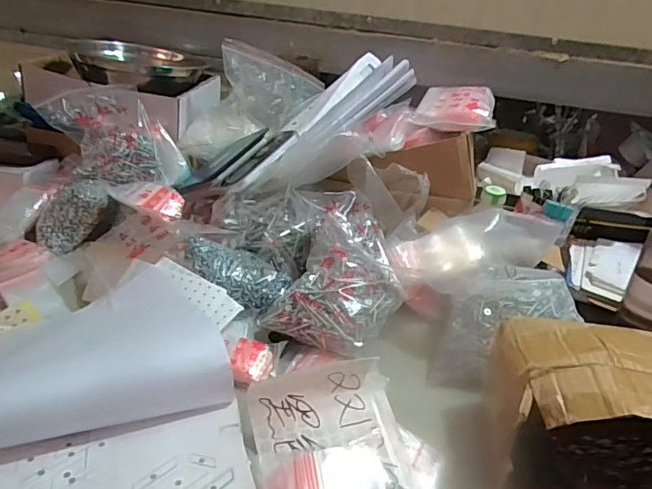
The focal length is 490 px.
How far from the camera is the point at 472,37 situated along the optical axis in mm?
867

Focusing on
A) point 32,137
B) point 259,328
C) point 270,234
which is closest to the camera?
point 259,328

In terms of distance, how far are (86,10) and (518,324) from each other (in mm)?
1008

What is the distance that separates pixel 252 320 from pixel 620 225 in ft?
2.087

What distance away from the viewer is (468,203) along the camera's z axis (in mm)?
751

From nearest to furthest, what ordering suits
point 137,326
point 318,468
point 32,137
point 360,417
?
point 318,468 → point 360,417 → point 137,326 → point 32,137

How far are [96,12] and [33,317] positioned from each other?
2.383ft

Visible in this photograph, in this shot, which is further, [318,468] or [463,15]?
[463,15]

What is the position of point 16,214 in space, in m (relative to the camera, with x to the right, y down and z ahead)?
(-0.450, -0.044, 0.717)

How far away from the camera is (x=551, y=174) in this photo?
870 mm

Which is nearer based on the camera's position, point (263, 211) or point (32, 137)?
point (263, 211)

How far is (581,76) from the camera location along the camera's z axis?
2.810ft

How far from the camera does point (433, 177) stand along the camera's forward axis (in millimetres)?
730

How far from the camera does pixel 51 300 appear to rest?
0.574 meters

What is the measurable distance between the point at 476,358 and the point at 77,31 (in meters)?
1.005

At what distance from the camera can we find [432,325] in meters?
0.640

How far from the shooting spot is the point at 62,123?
2.340 feet

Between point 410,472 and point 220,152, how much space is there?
58.7cm

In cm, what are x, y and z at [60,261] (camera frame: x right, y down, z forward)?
(-35.3, 2.2, 65.8)

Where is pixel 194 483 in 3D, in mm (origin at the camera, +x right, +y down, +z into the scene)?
(-101, 185, 382)

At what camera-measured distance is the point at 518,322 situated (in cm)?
46.2

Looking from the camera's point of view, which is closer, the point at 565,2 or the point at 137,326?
the point at 137,326

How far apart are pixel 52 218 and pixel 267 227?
296mm
